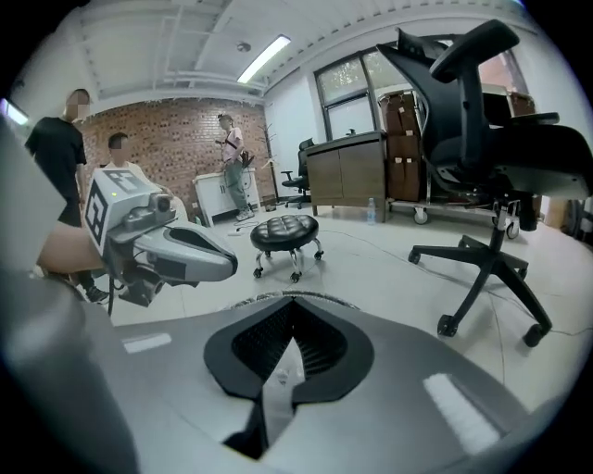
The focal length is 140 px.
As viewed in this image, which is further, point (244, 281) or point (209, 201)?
point (209, 201)

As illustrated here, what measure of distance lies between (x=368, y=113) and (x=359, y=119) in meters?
0.188

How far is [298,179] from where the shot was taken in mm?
2162

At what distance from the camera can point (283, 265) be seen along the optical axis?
2.449 ft

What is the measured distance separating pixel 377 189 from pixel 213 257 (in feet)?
4.020

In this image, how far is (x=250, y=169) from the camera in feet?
7.490

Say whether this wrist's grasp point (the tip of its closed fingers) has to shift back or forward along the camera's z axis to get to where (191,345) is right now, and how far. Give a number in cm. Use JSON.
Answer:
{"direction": "back", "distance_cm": 6.8}

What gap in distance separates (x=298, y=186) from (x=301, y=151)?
0.745m

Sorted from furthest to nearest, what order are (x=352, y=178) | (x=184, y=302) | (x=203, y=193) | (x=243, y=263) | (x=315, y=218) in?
(x=203, y=193), (x=315, y=218), (x=352, y=178), (x=243, y=263), (x=184, y=302)

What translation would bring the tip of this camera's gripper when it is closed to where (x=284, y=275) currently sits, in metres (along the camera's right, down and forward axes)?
(-0.042, 0.159, 0.556)

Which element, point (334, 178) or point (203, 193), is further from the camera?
point (203, 193)

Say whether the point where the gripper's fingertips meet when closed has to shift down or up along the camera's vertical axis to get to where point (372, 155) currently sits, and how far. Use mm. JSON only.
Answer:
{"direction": "up", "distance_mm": 661}

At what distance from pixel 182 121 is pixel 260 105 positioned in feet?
6.086

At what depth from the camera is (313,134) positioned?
2165mm

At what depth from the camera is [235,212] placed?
2.356 metres

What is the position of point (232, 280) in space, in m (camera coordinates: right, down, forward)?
(-0.328, 0.257, 0.672)

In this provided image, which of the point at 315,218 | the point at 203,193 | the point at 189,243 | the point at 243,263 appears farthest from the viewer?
the point at 203,193

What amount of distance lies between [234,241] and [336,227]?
3.021 ft

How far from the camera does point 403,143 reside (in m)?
0.769

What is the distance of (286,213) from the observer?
201.3 centimetres

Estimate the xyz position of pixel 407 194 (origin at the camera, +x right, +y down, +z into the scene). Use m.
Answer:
(0.888, -0.294, 0.913)

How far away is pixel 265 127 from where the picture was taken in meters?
2.812

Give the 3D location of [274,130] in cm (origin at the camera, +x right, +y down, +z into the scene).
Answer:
(-44.4, -222.7, 267.4)

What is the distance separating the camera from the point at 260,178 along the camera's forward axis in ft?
9.641

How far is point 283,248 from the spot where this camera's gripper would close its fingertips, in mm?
447

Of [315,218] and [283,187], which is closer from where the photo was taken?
[315,218]

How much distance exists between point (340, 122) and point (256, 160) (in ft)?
6.121
